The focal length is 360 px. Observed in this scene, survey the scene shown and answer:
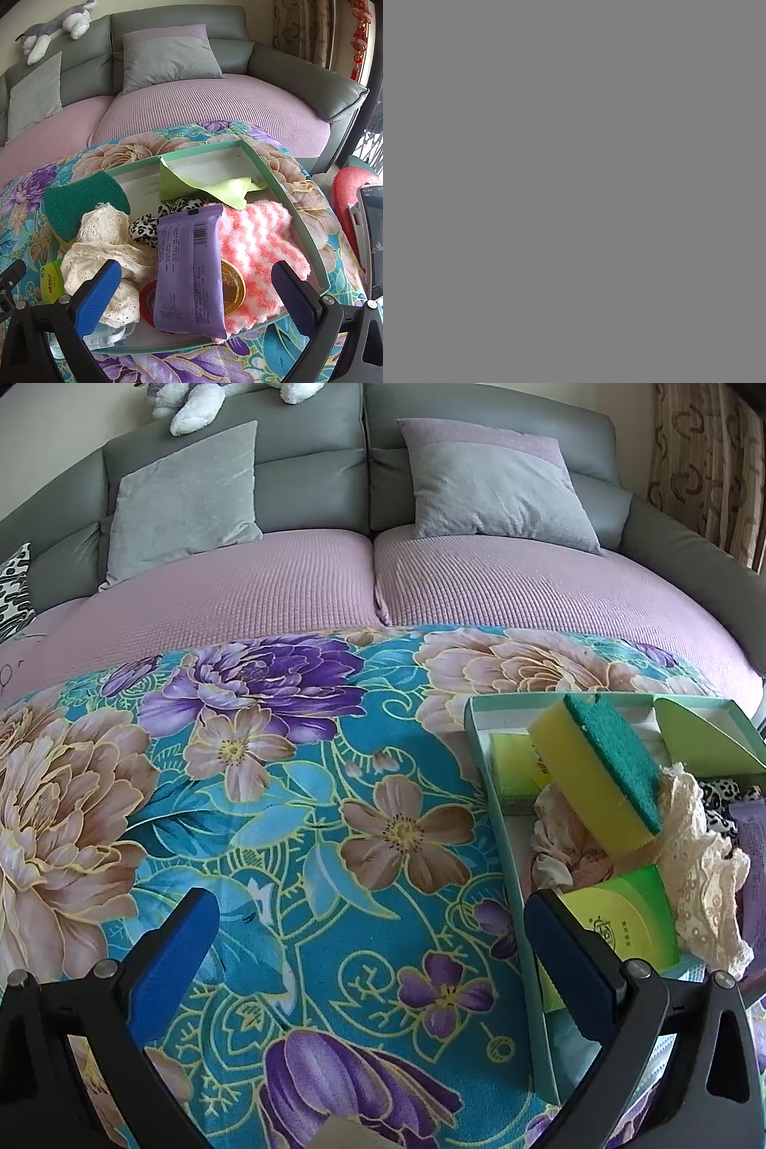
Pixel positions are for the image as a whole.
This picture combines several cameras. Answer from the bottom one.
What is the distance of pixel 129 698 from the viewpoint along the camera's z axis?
0.285m

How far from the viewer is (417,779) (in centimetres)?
22.0

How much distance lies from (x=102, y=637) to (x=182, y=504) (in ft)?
1.325

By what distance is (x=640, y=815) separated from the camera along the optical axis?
12.3 centimetres

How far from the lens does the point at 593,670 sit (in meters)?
0.295

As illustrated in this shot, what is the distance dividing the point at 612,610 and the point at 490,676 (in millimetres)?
305

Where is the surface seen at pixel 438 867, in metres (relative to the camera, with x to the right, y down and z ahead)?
(0.029, 0.052, 0.182)

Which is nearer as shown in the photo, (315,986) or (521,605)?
(315,986)

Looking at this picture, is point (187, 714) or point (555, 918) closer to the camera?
point (555, 918)

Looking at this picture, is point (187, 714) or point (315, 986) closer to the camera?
point (315, 986)

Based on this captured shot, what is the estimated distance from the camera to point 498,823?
17.2cm

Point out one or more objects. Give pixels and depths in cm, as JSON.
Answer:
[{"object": "green box", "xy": [624, 919], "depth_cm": 11.2}, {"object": "yellow-and-green sponge", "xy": [601, 772], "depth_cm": 13.1}, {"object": "floral-covered table", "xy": [252, 831], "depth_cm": 19.8}]

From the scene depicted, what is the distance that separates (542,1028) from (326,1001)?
3.82 inches

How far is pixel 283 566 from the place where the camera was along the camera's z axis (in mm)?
481

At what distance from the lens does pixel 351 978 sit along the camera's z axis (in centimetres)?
14.7

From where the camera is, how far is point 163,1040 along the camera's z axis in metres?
0.118

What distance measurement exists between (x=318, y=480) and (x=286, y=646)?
0.663 meters

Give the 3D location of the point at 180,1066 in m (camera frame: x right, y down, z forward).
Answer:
(-0.099, 0.146, 0.110)
